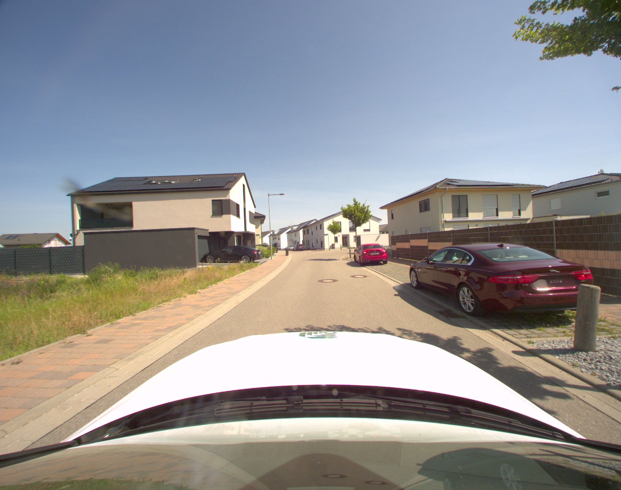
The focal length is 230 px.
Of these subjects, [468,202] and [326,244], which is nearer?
[468,202]

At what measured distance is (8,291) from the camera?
570 inches

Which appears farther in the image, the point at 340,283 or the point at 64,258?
the point at 64,258

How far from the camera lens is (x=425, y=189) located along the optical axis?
952 inches

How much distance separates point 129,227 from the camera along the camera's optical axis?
66.6 feet

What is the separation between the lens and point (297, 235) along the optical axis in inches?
2952

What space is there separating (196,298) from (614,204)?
36404mm

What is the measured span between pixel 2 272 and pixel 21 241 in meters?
72.5

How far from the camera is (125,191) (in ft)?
66.5

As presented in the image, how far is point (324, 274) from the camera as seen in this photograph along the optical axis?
1151 centimetres

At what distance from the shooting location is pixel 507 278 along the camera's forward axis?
13.2ft

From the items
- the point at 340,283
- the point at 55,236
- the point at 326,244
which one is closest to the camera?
the point at 340,283

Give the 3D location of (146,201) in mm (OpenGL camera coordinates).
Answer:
(-14669, 3595, -20178)

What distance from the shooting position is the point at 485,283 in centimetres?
426

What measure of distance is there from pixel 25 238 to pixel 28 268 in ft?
248

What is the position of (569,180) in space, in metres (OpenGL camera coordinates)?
(32.07, 7.77, -29.23)

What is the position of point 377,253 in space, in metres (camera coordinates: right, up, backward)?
(3.99, -0.65, -14.83)

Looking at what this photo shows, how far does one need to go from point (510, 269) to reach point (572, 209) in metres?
33.4

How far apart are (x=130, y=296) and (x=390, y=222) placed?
28252mm

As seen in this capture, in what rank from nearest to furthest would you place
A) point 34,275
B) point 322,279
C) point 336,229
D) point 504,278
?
point 504,278
point 322,279
point 34,275
point 336,229

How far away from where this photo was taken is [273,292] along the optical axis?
24.4 ft

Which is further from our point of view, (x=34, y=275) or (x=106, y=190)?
(x=106, y=190)

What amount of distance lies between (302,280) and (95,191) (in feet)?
72.7
